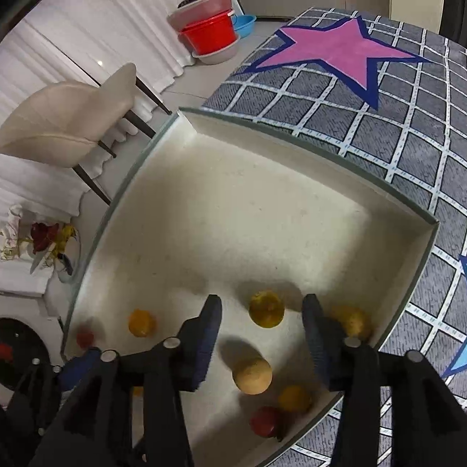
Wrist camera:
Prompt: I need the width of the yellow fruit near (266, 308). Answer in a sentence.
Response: My estimate is 2.0 centimeters.

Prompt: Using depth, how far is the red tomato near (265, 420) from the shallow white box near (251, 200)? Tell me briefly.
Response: Best guess: 14.9 centimeters.

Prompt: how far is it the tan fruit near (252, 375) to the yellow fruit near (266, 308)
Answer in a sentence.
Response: My estimate is 4.1 centimeters.

